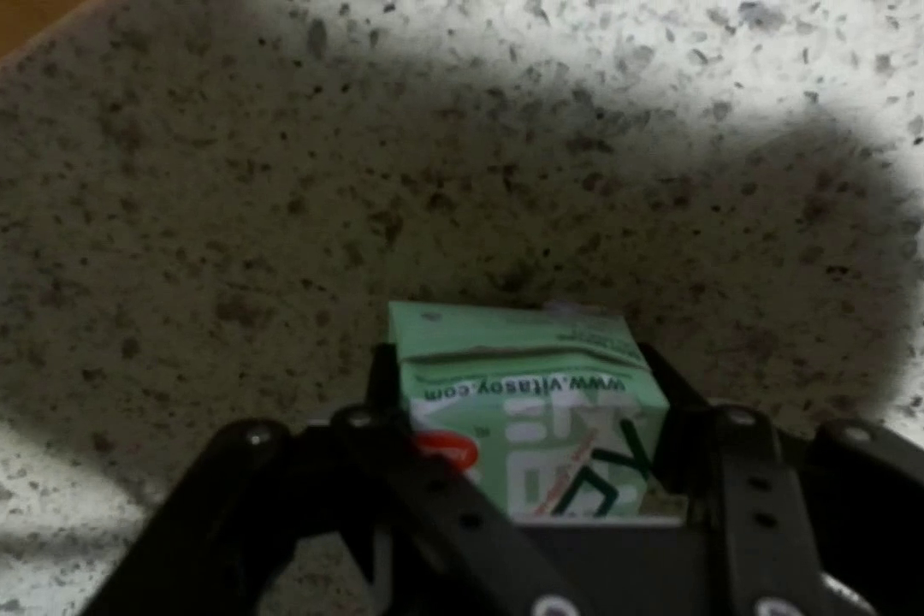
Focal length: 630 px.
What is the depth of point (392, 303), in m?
0.165
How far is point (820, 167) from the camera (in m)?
0.152
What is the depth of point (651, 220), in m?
0.161
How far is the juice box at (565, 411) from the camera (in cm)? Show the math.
Physical size ≈ 5.7 cm
Edges: (404, 407), (664, 414)
Size in pixels = √((664 - 404)² + (414 - 407)²) = 260 px
Distance from the camera = focal length × physical size / size in pixels = 630 × 5.7 / 260 = 13.8 cm
